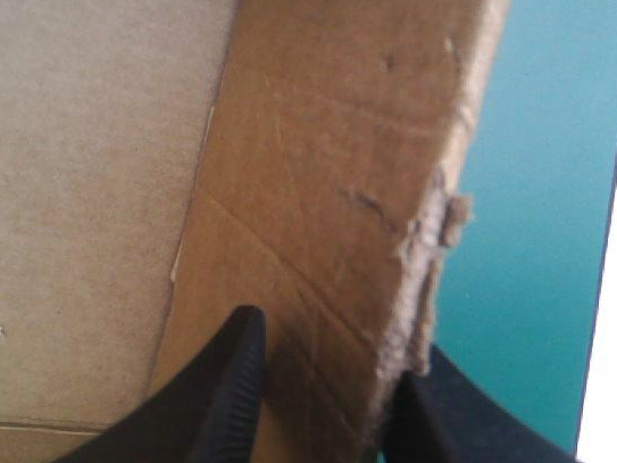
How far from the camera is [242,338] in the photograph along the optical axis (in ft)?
0.335

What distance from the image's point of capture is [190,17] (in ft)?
0.561

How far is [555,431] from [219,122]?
202mm

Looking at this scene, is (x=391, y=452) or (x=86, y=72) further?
(x=86, y=72)

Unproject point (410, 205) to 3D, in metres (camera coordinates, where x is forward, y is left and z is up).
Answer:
(0.090, -0.017, 0.004)

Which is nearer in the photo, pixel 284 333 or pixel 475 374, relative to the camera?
pixel 284 333

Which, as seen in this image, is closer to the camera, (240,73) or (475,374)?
(240,73)

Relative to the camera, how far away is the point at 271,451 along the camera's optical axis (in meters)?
0.123

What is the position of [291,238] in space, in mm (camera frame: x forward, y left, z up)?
(124, 4, -1)

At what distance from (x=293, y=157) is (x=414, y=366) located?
0.182 feet

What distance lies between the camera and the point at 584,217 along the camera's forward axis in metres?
0.228

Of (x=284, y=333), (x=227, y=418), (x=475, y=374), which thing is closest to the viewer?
(x=227, y=418)

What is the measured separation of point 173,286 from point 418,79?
0.422 ft

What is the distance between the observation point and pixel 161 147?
180 millimetres

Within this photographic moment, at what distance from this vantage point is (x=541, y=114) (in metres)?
0.211

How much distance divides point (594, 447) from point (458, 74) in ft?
0.802

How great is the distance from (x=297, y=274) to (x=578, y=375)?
187mm

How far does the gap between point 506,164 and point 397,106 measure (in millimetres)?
132

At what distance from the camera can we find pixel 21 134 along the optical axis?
0.558 ft

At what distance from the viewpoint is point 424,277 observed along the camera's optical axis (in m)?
0.091

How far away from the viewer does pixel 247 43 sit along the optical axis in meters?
0.162

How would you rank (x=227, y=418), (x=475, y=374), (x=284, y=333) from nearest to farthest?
(x=227, y=418) → (x=284, y=333) → (x=475, y=374)

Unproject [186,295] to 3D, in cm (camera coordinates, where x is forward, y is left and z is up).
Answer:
(18.1, 3.9, -2.0)
